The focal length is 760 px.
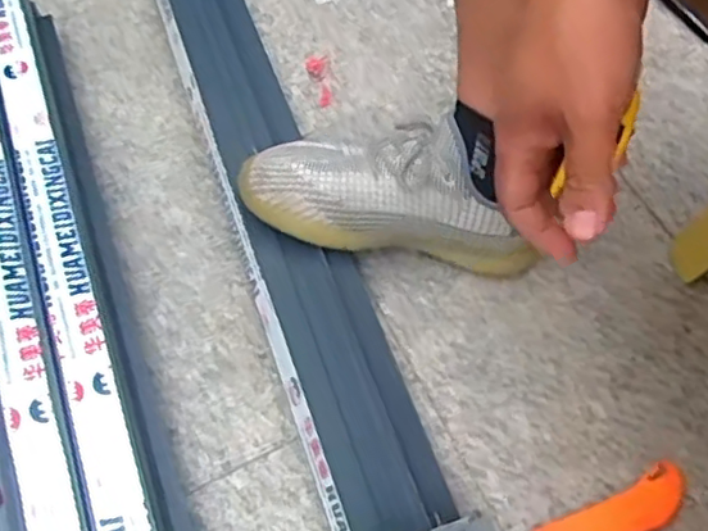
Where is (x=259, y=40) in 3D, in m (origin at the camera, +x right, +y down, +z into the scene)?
(-0.111, -0.268, 0.907)

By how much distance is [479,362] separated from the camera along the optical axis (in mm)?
696

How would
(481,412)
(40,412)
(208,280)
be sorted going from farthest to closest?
(208,280)
(481,412)
(40,412)

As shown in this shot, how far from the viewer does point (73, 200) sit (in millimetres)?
703

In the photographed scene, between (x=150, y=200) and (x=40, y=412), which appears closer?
(x=40, y=412)

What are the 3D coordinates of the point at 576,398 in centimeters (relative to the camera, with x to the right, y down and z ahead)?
(19.9, 11.8, 67.0)

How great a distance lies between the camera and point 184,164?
81.9cm

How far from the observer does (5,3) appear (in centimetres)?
84.3

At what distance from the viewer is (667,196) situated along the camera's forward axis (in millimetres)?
765

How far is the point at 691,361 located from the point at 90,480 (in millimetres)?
510

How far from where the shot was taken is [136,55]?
91.3 cm

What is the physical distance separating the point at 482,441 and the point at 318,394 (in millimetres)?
147

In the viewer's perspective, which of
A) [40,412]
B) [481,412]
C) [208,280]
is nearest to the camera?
[40,412]

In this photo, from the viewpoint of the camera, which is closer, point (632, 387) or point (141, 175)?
point (632, 387)

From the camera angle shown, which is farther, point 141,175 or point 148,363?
point 141,175

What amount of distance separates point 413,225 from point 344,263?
7.2 centimetres

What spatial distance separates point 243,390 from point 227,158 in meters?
0.223

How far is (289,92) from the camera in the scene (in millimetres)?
863

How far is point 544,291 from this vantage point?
71.2cm

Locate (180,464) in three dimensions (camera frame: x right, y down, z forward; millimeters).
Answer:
(-143, 166, 667)

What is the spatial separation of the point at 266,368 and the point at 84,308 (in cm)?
16.1

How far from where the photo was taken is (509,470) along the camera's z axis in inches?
24.99

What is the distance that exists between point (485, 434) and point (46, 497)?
336 mm
